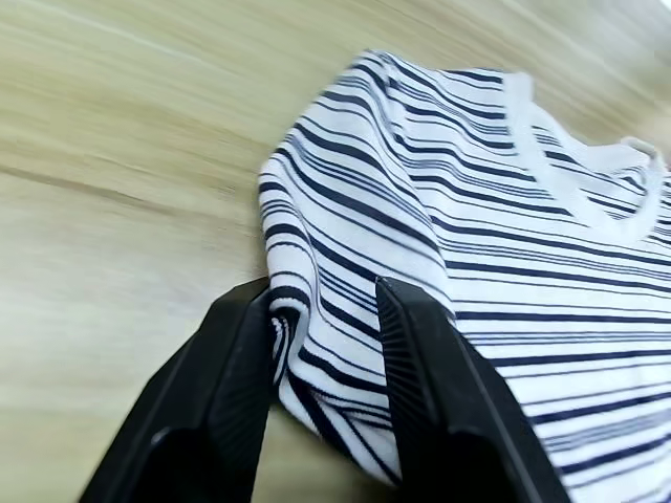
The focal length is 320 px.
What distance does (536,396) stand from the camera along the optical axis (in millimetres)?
115

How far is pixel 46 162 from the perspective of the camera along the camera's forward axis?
0.301ft

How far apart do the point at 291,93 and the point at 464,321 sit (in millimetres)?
117

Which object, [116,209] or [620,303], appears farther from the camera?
[620,303]

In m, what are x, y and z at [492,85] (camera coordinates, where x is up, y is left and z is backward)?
(0.104, -0.087, -0.180)

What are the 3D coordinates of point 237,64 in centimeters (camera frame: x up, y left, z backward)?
(8.3, 4.1, -13.0)

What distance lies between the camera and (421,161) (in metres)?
0.137

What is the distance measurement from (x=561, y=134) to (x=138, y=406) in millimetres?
240

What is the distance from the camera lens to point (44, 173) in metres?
0.091

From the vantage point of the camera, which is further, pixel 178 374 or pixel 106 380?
pixel 106 380

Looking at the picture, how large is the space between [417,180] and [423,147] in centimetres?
2.0

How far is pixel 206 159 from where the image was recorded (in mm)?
111

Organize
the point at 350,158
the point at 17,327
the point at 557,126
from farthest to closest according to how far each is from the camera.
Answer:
the point at 557,126, the point at 350,158, the point at 17,327

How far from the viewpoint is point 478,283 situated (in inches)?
4.92

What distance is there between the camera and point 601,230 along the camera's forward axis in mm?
172

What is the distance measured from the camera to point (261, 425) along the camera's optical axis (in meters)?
0.076

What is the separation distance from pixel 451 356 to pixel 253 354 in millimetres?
41

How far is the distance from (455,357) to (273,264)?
52 mm

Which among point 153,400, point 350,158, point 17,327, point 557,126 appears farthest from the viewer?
point 557,126

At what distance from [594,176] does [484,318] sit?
13.9cm

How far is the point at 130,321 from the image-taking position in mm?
87

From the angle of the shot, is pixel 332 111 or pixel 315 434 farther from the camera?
pixel 332 111

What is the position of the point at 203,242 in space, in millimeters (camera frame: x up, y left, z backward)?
(8, 43, -101)
